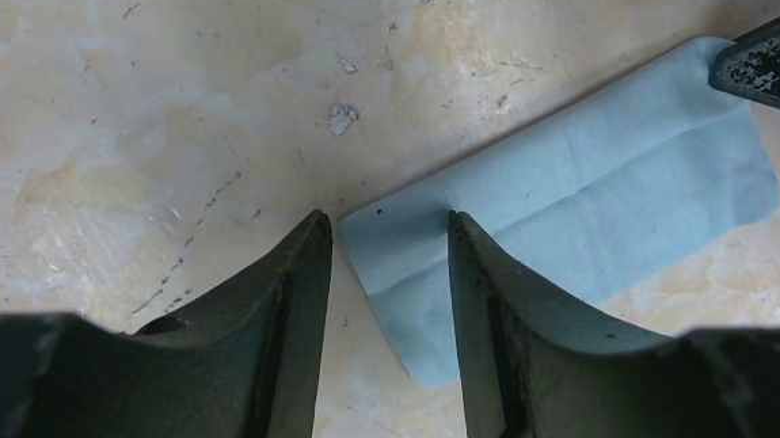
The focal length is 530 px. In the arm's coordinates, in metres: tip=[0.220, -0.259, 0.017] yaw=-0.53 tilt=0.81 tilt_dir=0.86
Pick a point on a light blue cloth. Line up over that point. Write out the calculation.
Light blue cloth: at (628, 181)
Going straight down, the gripper lands at: (387, 222)
Error right in the image ≈ 0.078 m
Error up in the image ≈ 0.010 m
Image right, in the arm's axes = (cos(yaw), sin(yaw)) = (cos(-0.53), sin(-0.53)) = (0.863, -0.506)
Image up, in the arm's axes = (-sin(yaw), cos(yaw)) = (0.506, 0.863)
Move = error right × image right + error up × image up = 0.078 × (0.863, -0.506) + 0.010 × (0.506, 0.863) = (0.072, -0.031) m
New position = tip + move = (0.220, -0.259) + (0.072, -0.031) = (0.292, -0.290) m
Length of the move = √(0.072² + (-0.031)²) = 0.078 m
Lined up already (within 0.02 m)? 0.078 ≥ 0.02, so no
